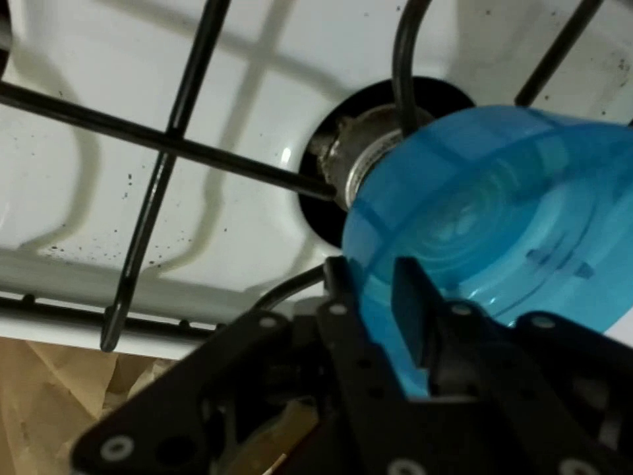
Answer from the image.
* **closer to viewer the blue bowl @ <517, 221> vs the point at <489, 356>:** The point at <489, 356>
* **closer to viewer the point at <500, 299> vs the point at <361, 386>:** The point at <361, 386>
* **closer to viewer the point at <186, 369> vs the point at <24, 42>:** The point at <186, 369>
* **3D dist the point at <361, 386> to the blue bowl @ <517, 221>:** 0.154 m
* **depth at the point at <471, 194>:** 0.204 m
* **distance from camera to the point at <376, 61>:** 0.216 m
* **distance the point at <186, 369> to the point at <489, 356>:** 0.063 m
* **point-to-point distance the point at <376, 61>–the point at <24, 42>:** 0.142 m
